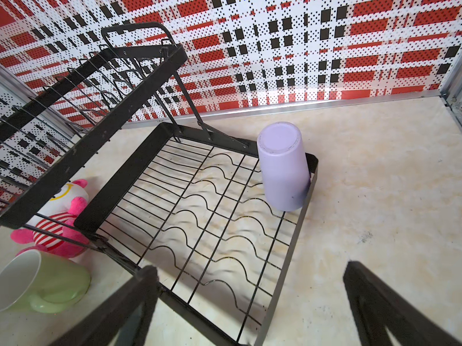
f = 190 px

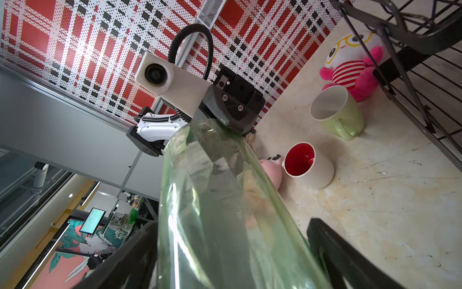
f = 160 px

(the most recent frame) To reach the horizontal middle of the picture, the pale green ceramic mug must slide left.
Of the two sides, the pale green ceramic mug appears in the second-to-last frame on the left.
